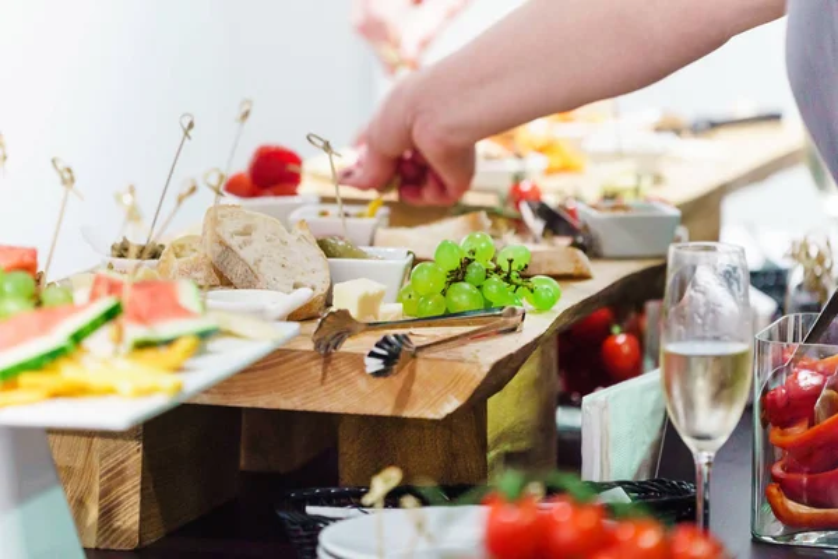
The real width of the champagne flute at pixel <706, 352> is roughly 0.06 metres.
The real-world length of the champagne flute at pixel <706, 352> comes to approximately 0.19 metres.
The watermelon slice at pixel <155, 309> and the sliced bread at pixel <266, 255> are 0.34 metres apart.
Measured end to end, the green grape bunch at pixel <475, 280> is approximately 0.13 metres.
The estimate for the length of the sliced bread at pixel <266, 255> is 0.11 metres.
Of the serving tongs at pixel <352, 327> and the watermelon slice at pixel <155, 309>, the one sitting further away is the serving tongs.
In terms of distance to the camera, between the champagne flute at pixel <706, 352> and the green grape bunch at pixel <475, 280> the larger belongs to the green grape bunch.
